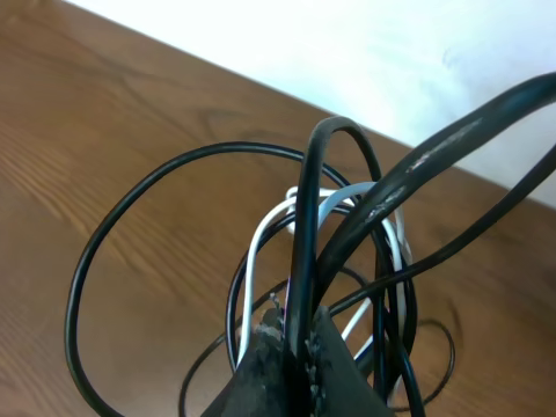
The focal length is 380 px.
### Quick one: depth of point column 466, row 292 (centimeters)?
~44.0 centimetres.

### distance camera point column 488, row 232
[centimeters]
~46.9 centimetres.

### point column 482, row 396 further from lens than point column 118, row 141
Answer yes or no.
No.

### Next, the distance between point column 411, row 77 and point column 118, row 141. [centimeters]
~44.8 centimetres.

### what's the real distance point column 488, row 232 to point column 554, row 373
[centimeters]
~16.9 centimetres.

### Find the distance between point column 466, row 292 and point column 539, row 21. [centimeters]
~29.1 centimetres.

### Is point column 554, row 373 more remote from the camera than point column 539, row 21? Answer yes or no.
Yes.

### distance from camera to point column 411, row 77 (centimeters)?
~43.6 centimetres.

